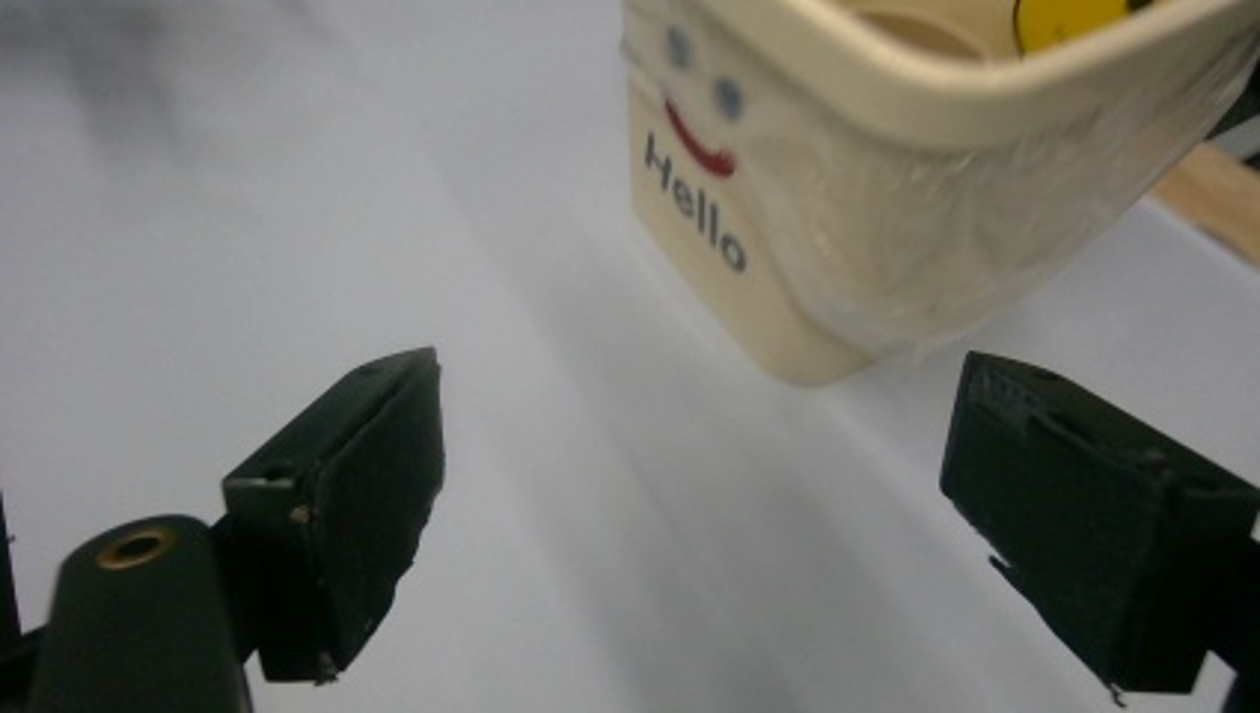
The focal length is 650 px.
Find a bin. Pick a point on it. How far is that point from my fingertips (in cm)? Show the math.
Where the fingertips would meet: at (680, 393), depth ≈ 11.2 cm
Bin: at (890, 150), depth ≈ 15.2 cm
Ahead = object depth - fingertip depth = 15.2 - 11.2 = 4.0 cm
Right of the fingertips ≈ 5.3 cm
Down from the fingertips ≈ -5.5 cm
Total distance = √(ahead² + right² + down²) = √(4.0² + 5.3² + (-5.5)²) = 8.6 cm
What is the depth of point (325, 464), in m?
0.07
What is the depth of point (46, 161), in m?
0.33
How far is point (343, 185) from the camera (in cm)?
32.1
